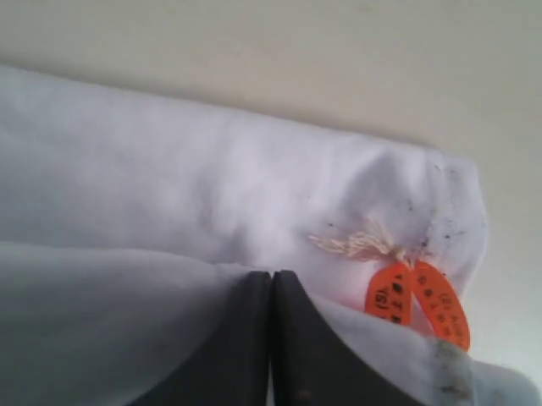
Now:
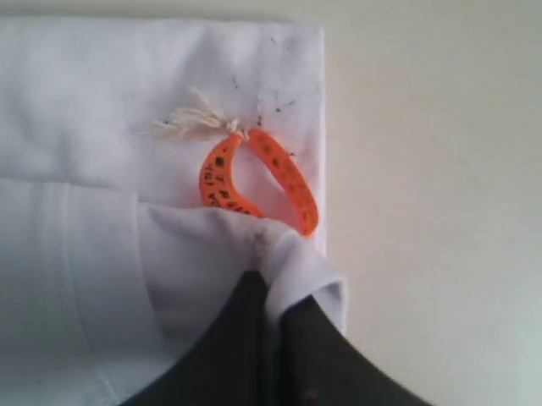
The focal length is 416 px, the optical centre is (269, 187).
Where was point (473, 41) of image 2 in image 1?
out of view
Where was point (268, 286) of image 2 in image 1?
on the gripper
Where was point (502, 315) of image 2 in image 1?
out of view
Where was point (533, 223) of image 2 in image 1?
out of view
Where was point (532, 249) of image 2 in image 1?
out of view
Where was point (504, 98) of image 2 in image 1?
out of view
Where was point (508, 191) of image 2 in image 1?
out of view
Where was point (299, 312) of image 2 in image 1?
on the gripper
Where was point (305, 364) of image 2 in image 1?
on the gripper
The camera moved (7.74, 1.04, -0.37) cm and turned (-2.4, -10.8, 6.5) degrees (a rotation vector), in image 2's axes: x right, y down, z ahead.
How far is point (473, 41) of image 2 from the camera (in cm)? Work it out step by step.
Match in image 1: out of view, so can't triangulate
Estimated depth ≈ 15.5 cm
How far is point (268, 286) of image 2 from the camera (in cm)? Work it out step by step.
Match in image 1: it moves with the camera, so can't triangulate
Estimated depth ≈ 10.5 cm
